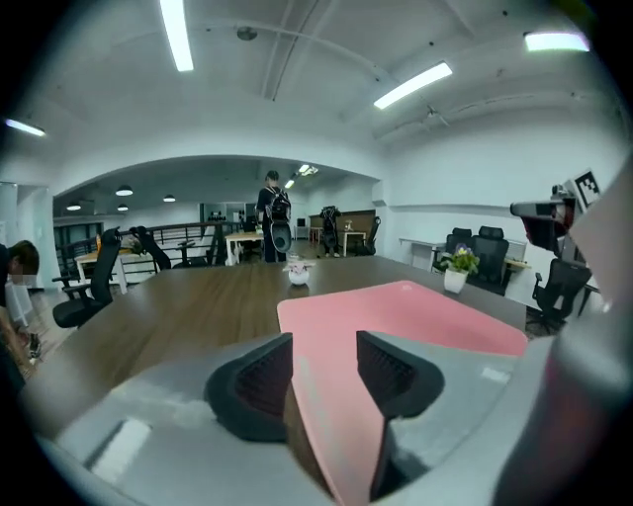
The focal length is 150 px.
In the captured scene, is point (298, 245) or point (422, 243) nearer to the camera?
point (422, 243)

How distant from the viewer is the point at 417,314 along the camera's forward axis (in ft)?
0.933

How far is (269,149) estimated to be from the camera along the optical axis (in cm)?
207.4

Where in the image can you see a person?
(273,213)

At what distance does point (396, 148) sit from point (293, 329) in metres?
3.905

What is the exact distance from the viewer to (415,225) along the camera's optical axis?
273.0cm

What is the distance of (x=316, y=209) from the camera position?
5660 mm

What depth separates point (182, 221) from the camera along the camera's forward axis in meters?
4.127

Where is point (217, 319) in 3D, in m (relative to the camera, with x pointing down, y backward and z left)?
(0.132, -0.261, 0.212)

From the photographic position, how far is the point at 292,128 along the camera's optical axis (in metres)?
2.113

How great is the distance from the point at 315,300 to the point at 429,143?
3456mm

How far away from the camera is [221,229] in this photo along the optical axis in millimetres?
2205

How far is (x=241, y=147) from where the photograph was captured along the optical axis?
6.210ft

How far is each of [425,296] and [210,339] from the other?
0.515 metres

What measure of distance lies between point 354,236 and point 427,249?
2048mm

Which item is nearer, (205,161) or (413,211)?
(413,211)

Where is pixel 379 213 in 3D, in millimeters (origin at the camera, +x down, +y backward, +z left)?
(-1053, -3461, -1494)

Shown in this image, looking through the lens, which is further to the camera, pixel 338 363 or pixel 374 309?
pixel 374 309
